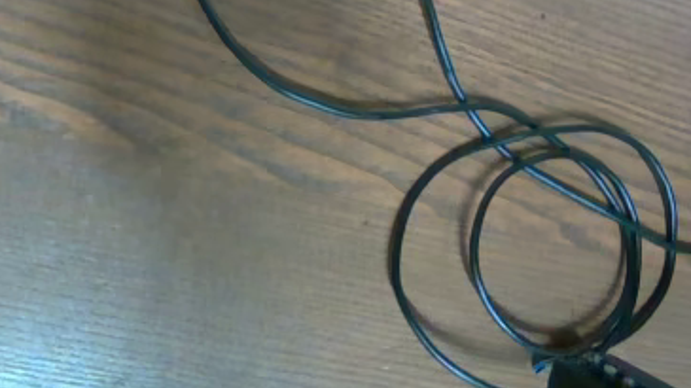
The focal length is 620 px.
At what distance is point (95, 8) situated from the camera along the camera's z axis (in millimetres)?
283

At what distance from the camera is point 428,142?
0.342m

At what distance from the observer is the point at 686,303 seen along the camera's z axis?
1.297ft

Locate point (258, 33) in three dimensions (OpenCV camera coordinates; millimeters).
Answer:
(-45, -83, 311)

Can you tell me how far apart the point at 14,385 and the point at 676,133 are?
39.7 cm

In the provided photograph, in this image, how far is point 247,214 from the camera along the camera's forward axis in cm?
30.3

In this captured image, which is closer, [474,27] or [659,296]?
[474,27]

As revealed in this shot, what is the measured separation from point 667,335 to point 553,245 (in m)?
0.093

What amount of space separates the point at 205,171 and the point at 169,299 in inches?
2.53

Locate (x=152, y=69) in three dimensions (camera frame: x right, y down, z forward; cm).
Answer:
(-9.5, -6.1, 29.1)

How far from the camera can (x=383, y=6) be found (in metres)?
0.337

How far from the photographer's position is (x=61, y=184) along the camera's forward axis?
0.894ft

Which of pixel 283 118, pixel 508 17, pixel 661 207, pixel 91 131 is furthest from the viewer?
pixel 661 207

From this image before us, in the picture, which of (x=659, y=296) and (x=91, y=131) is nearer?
(x=91, y=131)

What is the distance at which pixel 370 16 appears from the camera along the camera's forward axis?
13.16 inches

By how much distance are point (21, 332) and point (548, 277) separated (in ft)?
0.908

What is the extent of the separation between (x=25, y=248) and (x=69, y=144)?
2.03 inches

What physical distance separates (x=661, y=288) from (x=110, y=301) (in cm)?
31.4

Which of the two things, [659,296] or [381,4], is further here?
[659,296]

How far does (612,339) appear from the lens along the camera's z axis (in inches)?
14.65

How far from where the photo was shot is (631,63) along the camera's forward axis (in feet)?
1.294

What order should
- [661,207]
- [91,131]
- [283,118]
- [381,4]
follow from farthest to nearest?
[661,207] → [381,4] → [283,118] → [91,131]

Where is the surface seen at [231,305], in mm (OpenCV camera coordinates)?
(-56, 54, 298)
